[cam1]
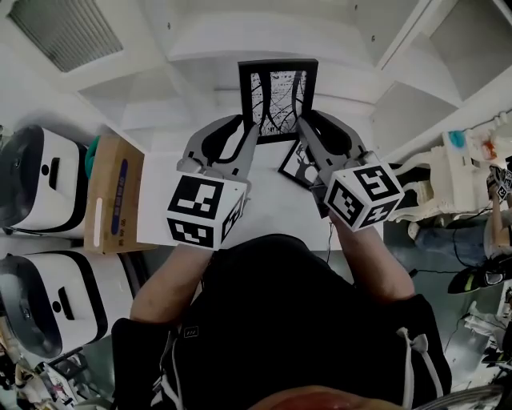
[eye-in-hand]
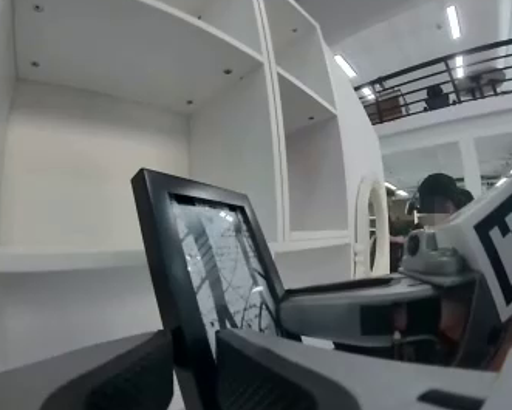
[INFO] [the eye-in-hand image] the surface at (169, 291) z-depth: 11 cm
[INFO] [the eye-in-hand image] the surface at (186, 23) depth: 28 cm
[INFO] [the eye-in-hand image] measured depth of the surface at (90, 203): 35 cm
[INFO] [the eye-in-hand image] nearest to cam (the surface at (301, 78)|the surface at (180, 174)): the surface at (180, 174)
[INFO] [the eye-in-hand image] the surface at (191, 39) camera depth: 31 cm
